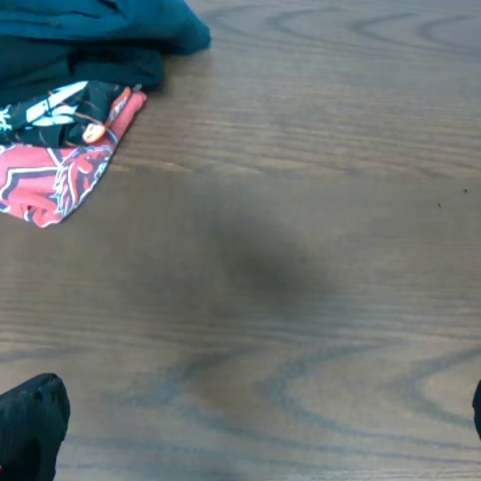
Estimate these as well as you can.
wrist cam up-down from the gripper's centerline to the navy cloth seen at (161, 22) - up 7.9 cm
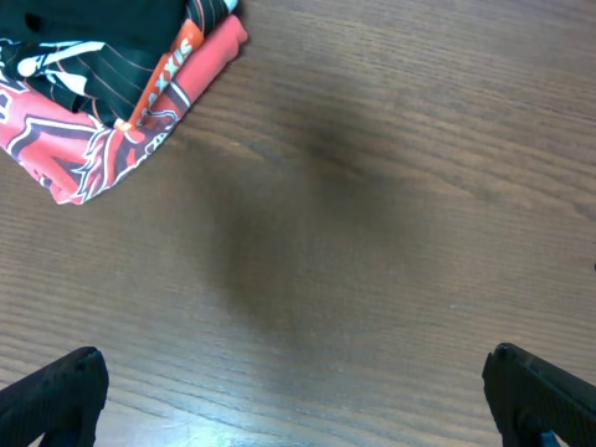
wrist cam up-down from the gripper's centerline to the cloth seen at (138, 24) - up 7.4 cm
